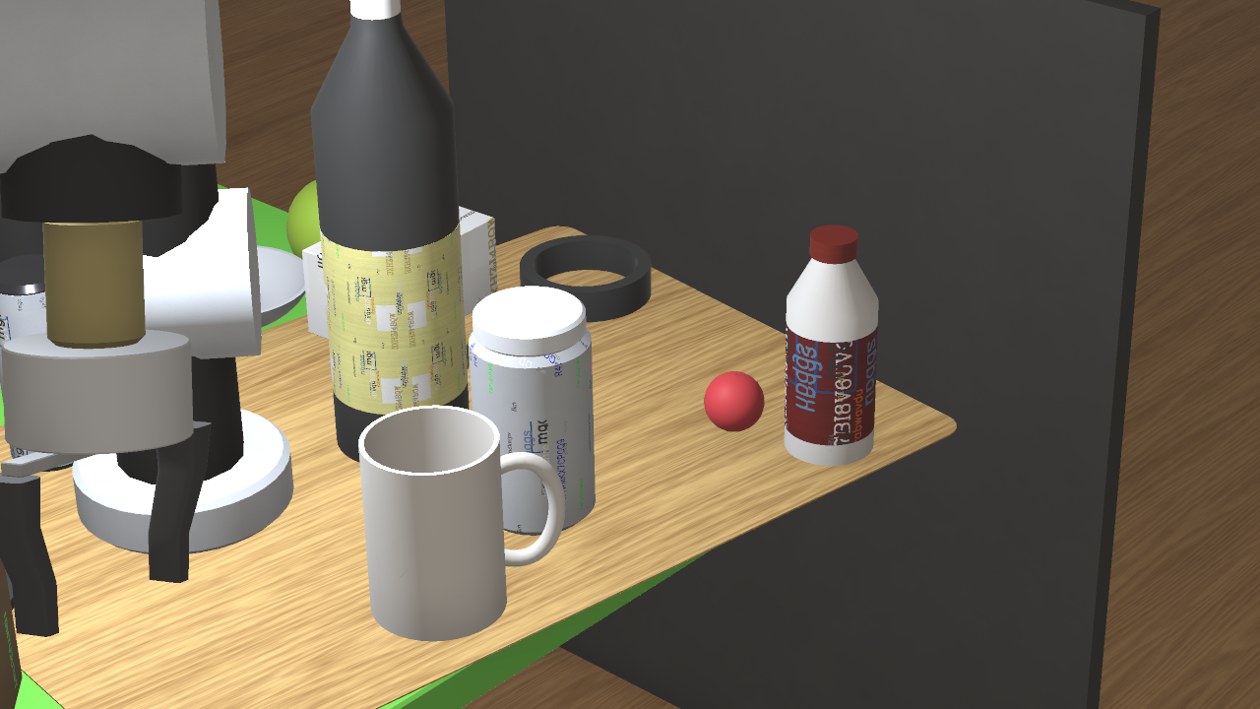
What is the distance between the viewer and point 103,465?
1.557 m

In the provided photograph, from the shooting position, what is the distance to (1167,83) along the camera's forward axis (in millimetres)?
3797

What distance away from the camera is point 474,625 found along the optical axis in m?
1.447

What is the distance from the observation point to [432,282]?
156.5 centimetres

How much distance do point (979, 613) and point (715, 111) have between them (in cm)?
47.3

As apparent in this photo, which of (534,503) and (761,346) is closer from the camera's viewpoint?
(534,503)

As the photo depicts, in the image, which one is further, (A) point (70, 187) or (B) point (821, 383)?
(B) point (821, 383)

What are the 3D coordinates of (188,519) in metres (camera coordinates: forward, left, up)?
(1.178, 0.207, -0.077)

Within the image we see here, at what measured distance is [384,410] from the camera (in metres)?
1.597

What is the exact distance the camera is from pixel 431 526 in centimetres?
140.7

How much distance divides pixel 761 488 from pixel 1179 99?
91.32 inches

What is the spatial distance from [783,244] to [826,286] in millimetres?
528

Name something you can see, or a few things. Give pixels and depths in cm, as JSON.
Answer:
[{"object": "mug", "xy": [442, 521], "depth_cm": 140.7}]

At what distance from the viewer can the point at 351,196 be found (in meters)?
1.531

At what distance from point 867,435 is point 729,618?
28.45 inches

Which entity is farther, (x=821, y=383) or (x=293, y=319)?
(x=293, y=319)

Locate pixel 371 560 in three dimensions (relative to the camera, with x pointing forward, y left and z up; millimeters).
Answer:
(1443, 149, -119)

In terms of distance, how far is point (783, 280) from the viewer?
2.105 m
